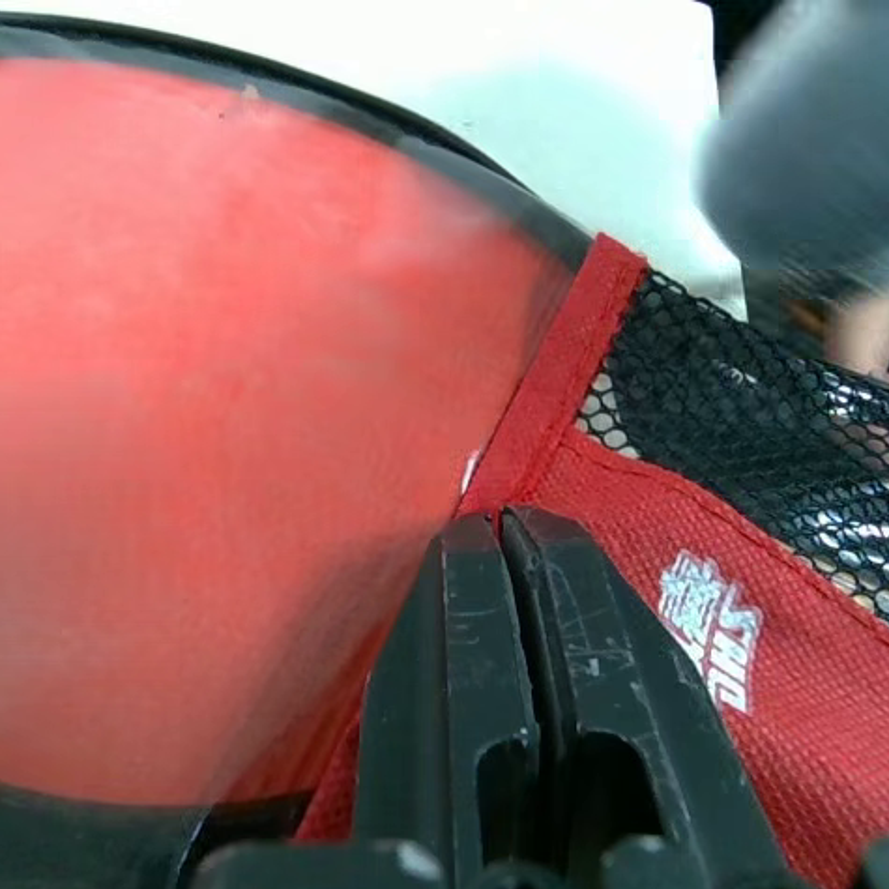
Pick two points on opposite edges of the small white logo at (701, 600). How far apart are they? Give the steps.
Real span ~ 1.8 cm
Edge pixels: (674, 559), (750, 673)
Span in pixels = sqrt((750 - 674)**2 + (673 - 559)**2) = 137 px
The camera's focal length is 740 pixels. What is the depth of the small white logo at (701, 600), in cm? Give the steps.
Depth = focal length * real span / span in pixels = 740 * 1.8 / 137 = 9.7 cm
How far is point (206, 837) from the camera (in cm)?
8.1
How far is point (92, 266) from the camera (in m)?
0.123
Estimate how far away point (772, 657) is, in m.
0.103
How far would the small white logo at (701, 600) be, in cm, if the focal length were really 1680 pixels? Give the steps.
Depth = focal length * real span / span in pixels = 1680 * 1.8 / 137 = 22.1 cm
